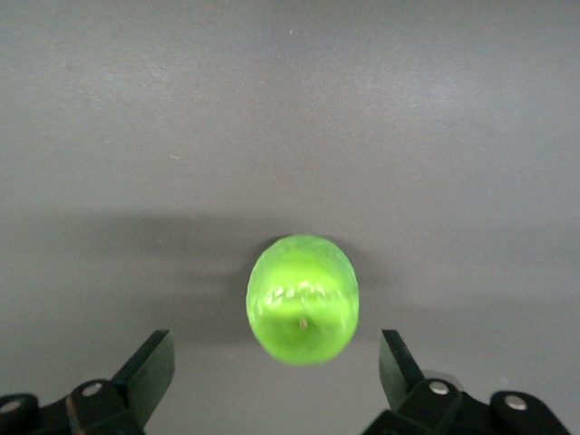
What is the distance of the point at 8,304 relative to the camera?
0.271 metres

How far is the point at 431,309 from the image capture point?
0.873 feet

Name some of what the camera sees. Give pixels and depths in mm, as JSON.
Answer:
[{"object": "apple", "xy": [302, 299], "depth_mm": 177}]

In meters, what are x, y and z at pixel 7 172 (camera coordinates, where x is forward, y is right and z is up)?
(0.253, -0.208, 0.034)

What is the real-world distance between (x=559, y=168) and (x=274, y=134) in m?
0.204

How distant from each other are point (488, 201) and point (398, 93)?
0.332ft

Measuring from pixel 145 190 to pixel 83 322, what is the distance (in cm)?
11.7

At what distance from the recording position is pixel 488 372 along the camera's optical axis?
0.274m

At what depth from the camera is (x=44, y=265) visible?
10.43 inches

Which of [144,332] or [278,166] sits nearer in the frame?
[278,166]

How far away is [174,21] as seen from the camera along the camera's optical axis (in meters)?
0.234

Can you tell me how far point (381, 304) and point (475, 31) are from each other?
0.661 feet

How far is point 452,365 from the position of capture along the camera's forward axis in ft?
0.898

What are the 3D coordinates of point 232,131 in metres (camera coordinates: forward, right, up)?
(0.246, -0.042, 0.061)

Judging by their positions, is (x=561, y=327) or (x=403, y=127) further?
(x=561, y=327)

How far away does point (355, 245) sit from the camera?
0.847 feet

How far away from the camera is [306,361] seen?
187 mm
